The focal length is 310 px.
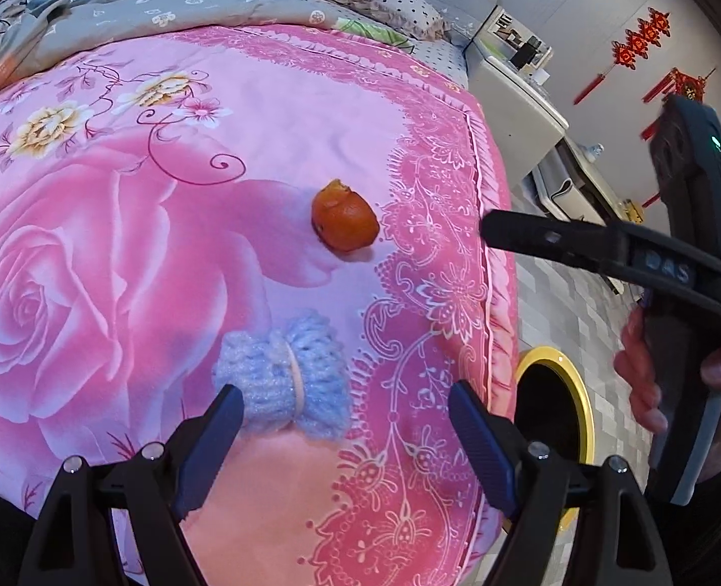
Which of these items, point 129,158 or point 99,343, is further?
point 129,158

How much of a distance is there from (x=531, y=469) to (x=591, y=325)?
2.000 m

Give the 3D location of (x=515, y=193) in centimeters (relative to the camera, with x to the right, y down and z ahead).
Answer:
(97.2, -62.8, 169.5)

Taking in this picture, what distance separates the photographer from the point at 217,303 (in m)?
0.169

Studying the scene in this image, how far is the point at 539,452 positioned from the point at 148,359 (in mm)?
176

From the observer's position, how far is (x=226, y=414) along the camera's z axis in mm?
97

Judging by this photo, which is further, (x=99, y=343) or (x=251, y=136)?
(x=251, y=136)

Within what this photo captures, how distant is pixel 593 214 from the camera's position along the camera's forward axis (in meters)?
1.629

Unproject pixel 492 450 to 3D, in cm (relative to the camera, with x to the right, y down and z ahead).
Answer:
(4.0, 4.6, 7.8)

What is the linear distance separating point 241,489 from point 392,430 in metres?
0.094

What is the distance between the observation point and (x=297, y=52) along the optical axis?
0.410m

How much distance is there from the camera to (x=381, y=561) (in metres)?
0.129

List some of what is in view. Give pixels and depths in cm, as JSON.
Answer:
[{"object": "grey tiled floor", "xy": [598, 326], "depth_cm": 156.8}]

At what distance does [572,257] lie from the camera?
0.353ft

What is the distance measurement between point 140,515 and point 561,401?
21.47 inches

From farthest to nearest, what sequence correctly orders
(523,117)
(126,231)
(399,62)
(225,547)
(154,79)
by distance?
(523,117) → (399,62) → (154,79) → (126,231) → (225,547)

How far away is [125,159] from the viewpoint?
0.623ft

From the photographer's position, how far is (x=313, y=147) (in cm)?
28.5
